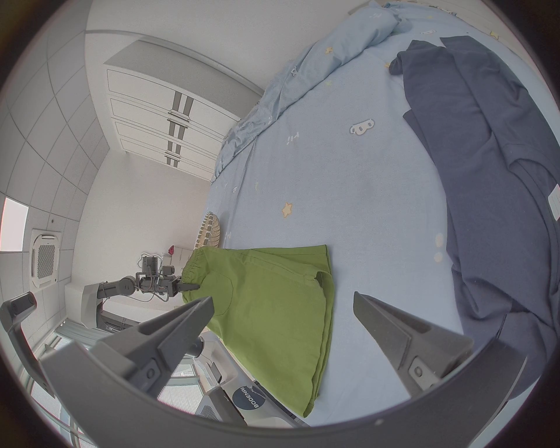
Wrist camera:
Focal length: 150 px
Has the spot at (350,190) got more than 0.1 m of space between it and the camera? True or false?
True
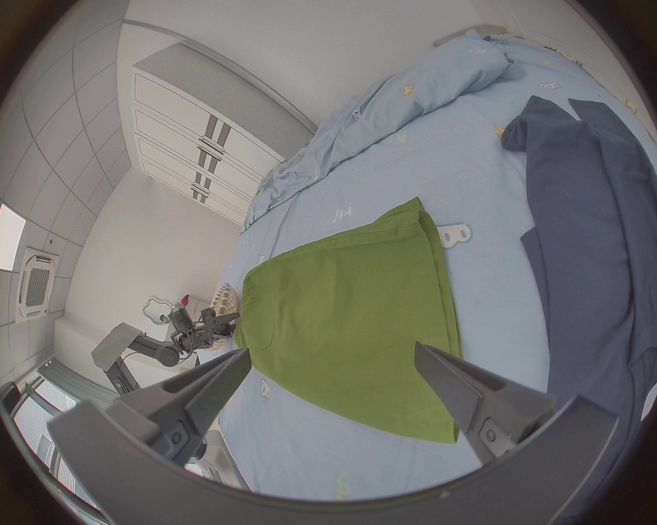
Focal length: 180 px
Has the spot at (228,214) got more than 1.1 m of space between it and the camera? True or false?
True
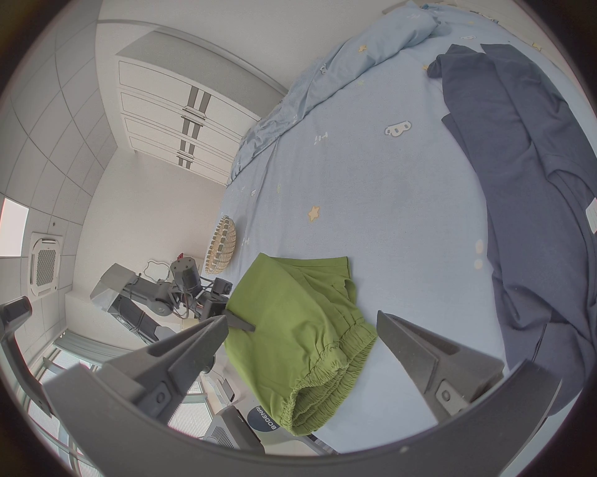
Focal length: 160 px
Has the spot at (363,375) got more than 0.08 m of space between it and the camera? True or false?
True
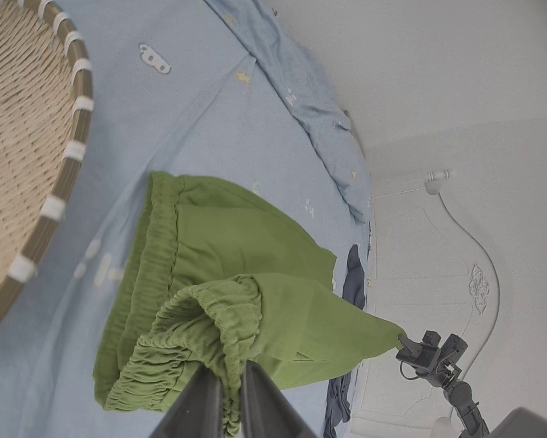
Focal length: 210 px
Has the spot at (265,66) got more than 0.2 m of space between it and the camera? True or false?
True
